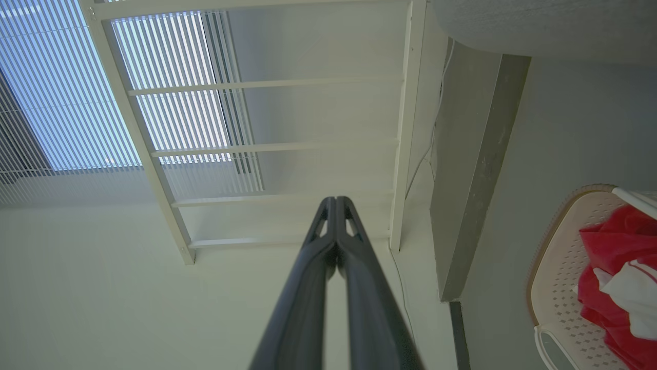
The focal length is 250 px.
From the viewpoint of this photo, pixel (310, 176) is 107 cm away.
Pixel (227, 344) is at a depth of 94 cm.
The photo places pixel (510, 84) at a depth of 60 cm.
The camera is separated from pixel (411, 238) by 104 cm.
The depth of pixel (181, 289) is 100 cm.
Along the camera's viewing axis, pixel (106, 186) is 112 cm out.
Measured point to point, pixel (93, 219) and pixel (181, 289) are 54 cm apart.
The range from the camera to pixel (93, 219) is 109 cm.
